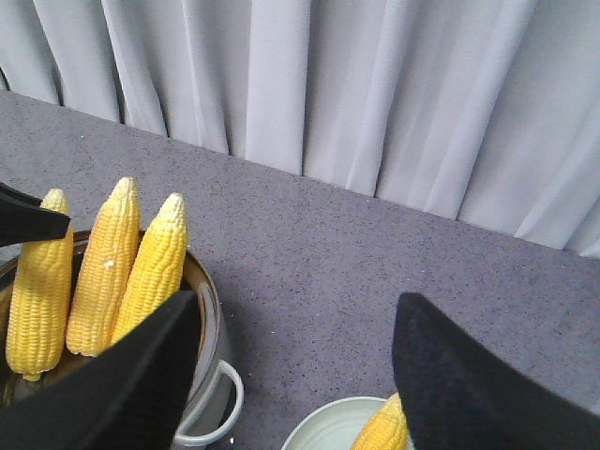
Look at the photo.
From the camera's viewpoint, the closer of the point at column 497, row 242 and the point at column 292, row 418 is the point at column 292, row 418.
The segment joining the point at column 295, row 141 and the point at column 132, row 295 has a length of 36 centimetres.
The distance between the camera and the point at column 295, row 141 comes out to 71 centimetres.
The depth of the point at column 132, row 295 is 44 centimetres.
Looking at the point at column 375, row 416 and the point at column 401, row 364, the one further back is the point at column 375, row 416.
The camera is separated from the point at column 307, row 250 by 66 centimetres.
